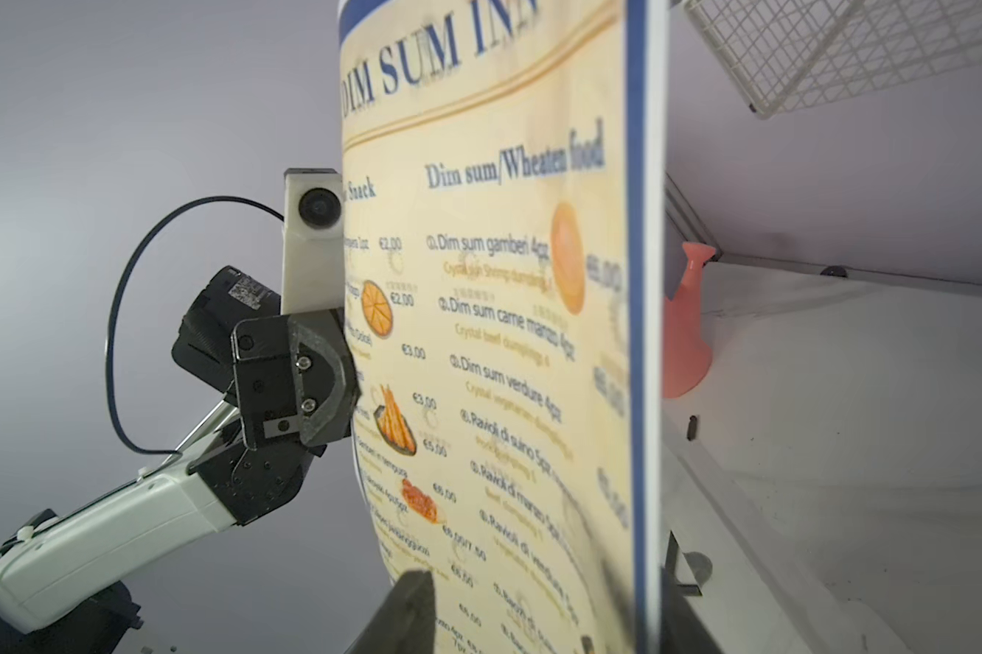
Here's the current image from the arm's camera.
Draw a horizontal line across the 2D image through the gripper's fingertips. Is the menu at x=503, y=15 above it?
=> yes
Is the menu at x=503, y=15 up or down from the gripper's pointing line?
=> up
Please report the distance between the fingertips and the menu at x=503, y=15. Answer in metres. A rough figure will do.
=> ~0.10 m
